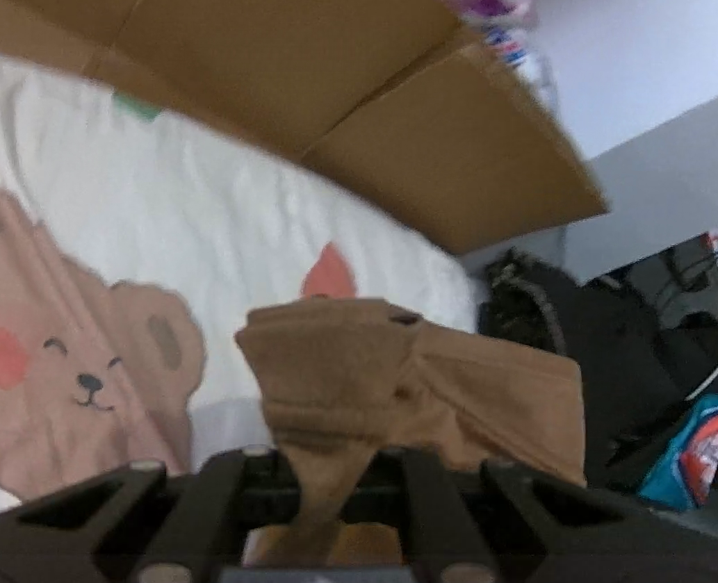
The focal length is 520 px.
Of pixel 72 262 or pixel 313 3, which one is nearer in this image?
pixel 72 262

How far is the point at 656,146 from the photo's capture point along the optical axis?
0.435 metres

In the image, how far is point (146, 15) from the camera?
33.1 cm

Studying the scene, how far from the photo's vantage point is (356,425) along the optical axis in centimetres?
10.2

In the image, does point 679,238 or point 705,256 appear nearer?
point 679,238

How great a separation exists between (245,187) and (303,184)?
6.2cm

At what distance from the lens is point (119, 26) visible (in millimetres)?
336

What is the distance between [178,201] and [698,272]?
905mm

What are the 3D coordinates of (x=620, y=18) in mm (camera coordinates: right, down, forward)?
(296, -300, 455)

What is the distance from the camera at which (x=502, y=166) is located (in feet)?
1.431

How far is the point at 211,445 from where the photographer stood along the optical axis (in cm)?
29.3

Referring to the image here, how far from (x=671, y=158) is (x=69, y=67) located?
0.560m

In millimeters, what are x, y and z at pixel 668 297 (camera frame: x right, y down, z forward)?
(579, 8, 827)

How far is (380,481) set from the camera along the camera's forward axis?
9.7 cm

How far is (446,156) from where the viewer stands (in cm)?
43.9

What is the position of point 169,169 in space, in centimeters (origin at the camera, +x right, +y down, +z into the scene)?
(-13.6, -9.0, 34.7)

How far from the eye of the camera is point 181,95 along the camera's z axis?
38.9 cm

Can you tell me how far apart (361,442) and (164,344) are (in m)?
0.229

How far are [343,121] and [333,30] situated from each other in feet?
0.285

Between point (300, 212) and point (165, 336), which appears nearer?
point (165, 336)

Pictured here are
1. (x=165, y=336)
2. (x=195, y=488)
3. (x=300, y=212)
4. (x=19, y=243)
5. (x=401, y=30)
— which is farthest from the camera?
(x=300, y=212)

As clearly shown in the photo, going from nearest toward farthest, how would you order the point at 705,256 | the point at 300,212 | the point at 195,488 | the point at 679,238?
the point at 195,488 < the point at 300,212 < the point at 679,238 < the point at 705,256
